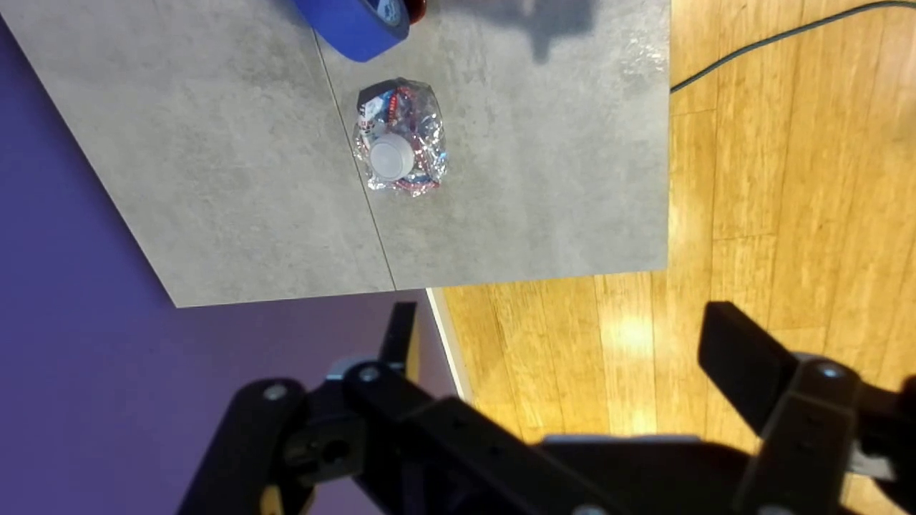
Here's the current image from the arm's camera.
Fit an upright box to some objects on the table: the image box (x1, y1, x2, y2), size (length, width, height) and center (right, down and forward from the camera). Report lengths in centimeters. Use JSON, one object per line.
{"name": "crumpled clear plastic bottle", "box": [352, 78, 448, 197], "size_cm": [7.6, 6.5, 5.4], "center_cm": [-4.2, -7.6, 35.7]}

